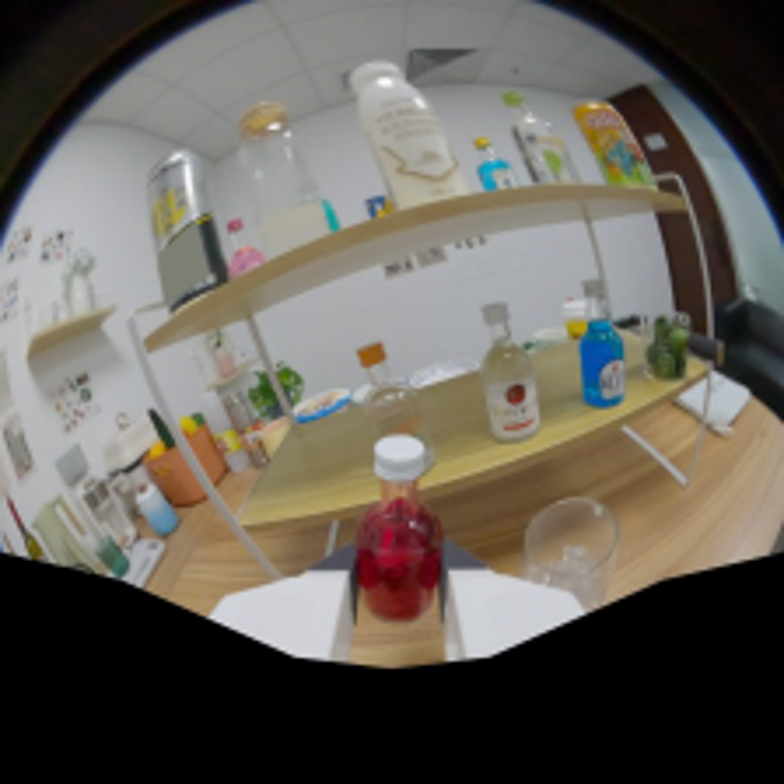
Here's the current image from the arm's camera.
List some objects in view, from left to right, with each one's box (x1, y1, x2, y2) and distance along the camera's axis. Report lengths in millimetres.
blue bottle: [136, 483, 178, 536], 473 mm
wooden two-tier shelf: [136, 186, 707, 578], 267 mm
orange storage box: [144, 424, 228, 508], 571 mm
black and silver can: [147, 150, 228, 312], 158 mm
glass bottle with orange cap: [238, 102, 340, 259], 158 mm
glass bottle with orange cap: [357, 343, 434, 472], 196 mm
blue bottle: [476, 136, 518, 192], 226 mm
white bottle: [480, 301, 539, 441], 192 mm
clear drinking glass: [522, 497, 620, 612], 182 mm
blue bottle: [581, 280, 626, 410], 190 mm

